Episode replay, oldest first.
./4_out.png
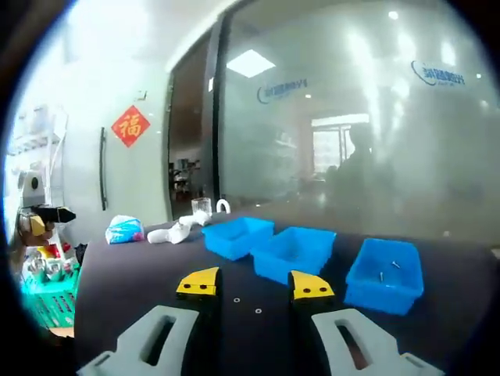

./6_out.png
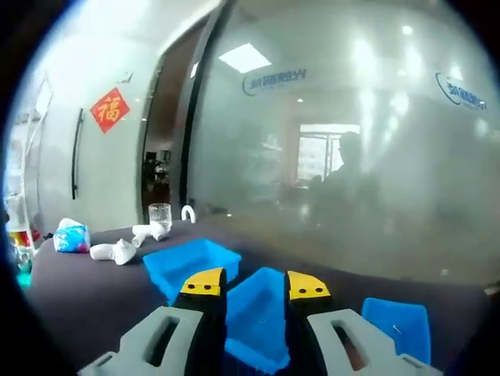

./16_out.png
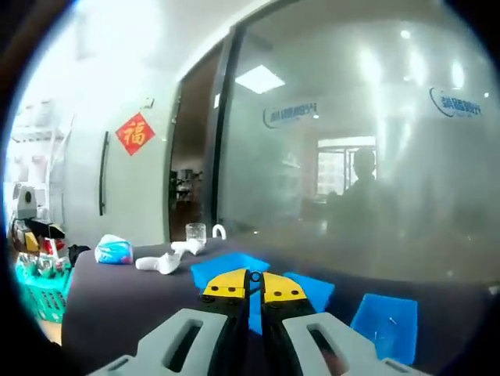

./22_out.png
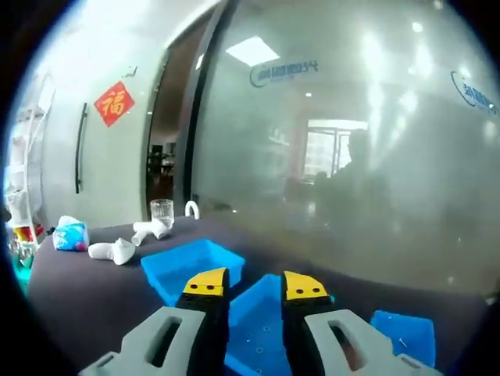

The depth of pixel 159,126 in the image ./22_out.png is 1.141 meters.
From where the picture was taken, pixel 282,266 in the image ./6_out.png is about 0.369 meters away.
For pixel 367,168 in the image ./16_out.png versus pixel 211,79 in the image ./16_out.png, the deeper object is pixel 211,79 in the image ./16_out.png.
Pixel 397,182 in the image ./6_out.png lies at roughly 0.280 meters from the camera.
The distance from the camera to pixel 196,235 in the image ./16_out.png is 0.600 meters.
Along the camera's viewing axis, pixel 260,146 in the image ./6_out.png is 0.485 meters out.
